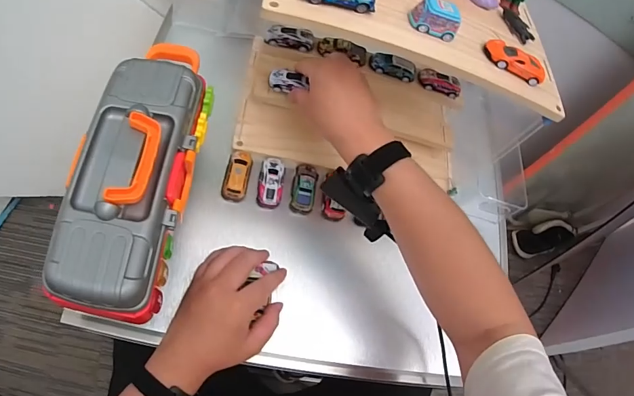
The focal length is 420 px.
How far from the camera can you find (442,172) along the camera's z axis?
61.1cm

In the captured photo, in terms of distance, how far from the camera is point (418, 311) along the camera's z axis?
527 mm

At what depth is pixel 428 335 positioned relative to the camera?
0.515 meters

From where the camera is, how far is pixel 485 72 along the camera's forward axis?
1.221 ft

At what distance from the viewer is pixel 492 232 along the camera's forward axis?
2.014 ft

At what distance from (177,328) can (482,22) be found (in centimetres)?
46.5

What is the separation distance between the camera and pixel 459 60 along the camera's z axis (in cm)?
36.9

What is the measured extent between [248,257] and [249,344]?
0.312 feet

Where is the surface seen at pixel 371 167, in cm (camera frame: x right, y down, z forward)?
(5.3, -3.0, 40.4)

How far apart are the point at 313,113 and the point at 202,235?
19.6 cm

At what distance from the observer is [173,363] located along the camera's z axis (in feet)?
1.212

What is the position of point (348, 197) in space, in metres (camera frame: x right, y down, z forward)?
(0.034, -0.001, 0.449)

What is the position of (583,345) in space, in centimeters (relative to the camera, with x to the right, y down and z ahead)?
(111.9, 55.4, 137.9)

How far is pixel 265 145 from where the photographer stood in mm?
554

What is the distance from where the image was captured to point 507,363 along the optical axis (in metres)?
0.295

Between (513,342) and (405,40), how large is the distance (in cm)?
28.2
